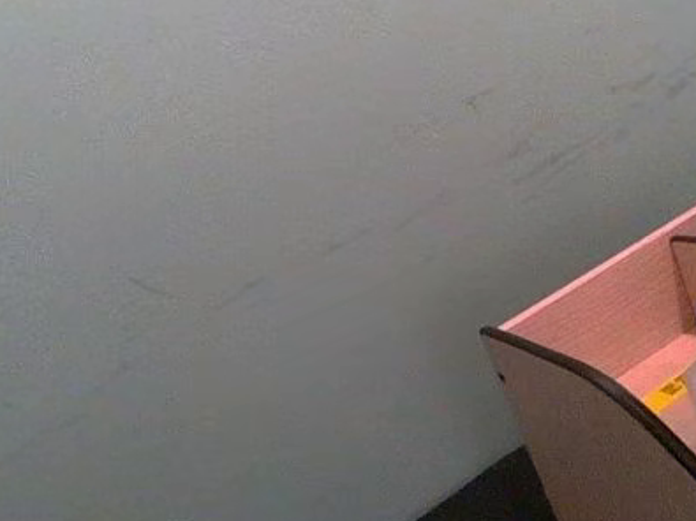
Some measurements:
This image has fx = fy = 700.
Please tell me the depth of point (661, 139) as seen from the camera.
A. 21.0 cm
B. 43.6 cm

B

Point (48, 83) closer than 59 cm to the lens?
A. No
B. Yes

B

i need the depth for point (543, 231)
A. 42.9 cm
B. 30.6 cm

A

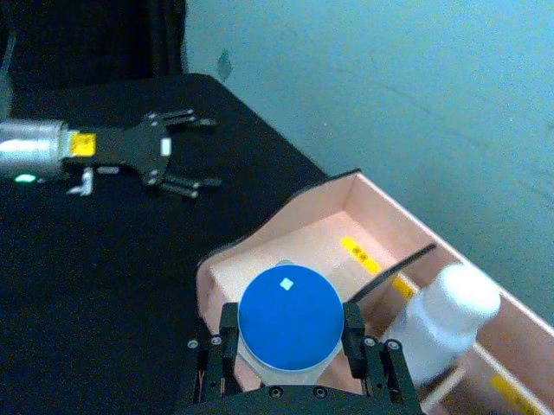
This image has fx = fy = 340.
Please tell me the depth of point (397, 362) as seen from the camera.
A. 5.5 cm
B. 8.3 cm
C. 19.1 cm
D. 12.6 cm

D

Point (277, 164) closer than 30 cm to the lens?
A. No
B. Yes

A

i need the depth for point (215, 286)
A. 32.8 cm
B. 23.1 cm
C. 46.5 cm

A

